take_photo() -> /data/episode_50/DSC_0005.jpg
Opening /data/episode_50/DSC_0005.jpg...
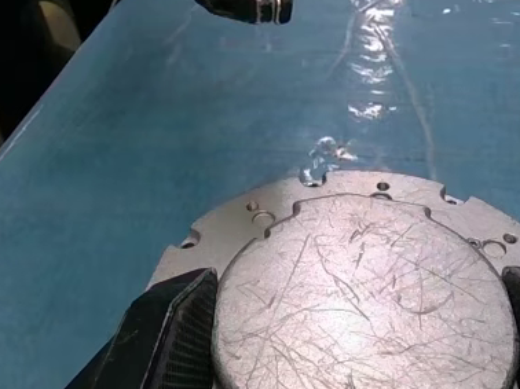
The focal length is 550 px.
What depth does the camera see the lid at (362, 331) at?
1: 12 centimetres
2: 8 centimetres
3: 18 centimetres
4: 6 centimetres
2: 8 centimetres
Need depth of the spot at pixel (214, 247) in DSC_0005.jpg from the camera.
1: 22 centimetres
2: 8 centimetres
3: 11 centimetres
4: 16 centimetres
3: 11 centimetres
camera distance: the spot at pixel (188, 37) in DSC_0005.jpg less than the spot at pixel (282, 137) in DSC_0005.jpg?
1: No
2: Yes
1: No
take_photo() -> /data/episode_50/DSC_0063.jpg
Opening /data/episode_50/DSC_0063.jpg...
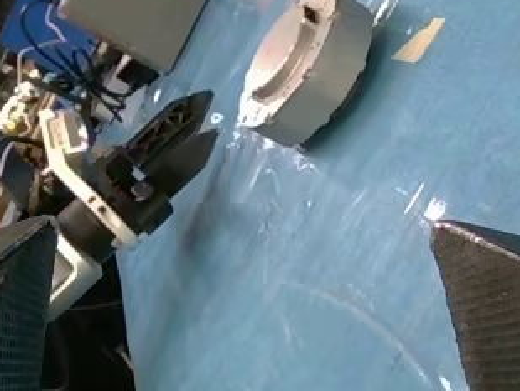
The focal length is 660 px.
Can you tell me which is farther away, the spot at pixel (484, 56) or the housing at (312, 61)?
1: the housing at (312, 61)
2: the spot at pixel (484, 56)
1: the housing at (312, 61)
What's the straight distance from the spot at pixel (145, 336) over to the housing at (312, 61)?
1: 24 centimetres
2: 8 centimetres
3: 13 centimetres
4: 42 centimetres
1: 24 centimetres
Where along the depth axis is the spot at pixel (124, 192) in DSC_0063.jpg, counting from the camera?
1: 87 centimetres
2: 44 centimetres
2: 44 centimetres
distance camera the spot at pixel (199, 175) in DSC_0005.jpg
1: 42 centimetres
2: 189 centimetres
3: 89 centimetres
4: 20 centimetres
4: 20 centimetres
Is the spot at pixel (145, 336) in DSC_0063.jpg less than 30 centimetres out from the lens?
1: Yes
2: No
2: No
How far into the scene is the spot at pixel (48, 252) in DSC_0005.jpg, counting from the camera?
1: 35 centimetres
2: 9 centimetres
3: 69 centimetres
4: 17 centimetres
4: 17 centimetres
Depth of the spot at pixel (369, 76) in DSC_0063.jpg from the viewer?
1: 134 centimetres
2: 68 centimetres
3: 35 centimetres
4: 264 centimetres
3: 35 centimetres
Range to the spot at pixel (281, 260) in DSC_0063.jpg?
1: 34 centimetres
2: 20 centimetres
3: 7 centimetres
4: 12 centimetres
1: 34 centimetres
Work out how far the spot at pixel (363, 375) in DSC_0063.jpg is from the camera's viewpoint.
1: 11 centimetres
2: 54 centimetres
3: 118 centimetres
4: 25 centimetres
4: 25 centimetres
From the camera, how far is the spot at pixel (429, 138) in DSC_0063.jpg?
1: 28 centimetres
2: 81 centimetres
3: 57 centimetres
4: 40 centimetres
1: 28 centimetres
